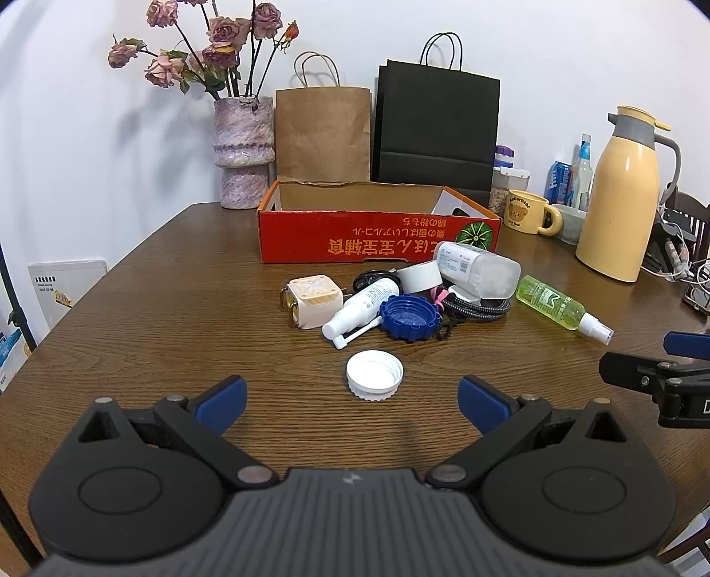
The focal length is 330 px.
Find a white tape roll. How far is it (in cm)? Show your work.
Pixel: (420, 277)
Endpoints: (402, 282), (439, 271)
Size in pixels = sqrt((439 - 402)^2 + (282 - 271)^2) = 39 px
True size ≈ 4.1 cm
Distance = focal length * true size / size in pixels = 330 * 4.1 / 39 = 34.7 cm
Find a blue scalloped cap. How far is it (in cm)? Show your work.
Pixel: (410, 317)
Endpoints: (382, 318), (441, 318)
Size in pixels = 441 - 382 = 59 px
True size ≈ 5.3 cm
Distance = focal length * true size / size in pixels = 330 * 5.3 / 59 = 29.6 cm
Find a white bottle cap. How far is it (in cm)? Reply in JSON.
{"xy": [590, 325], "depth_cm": 28.6}
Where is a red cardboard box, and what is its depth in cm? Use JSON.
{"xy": [306, 221], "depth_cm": 39.3}
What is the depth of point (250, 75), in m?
0.51
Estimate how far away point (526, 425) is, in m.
0.07
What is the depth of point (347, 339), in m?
0.28
